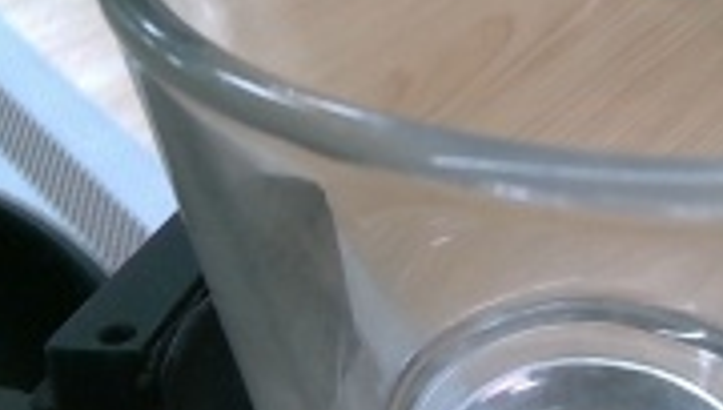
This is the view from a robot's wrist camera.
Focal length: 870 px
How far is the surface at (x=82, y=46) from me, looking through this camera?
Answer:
About 266 mm
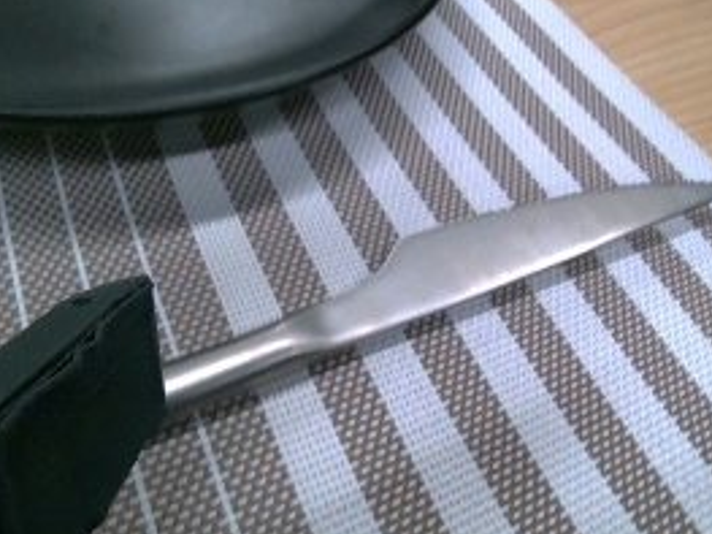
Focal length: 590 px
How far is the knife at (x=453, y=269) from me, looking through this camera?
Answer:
About 134 mm
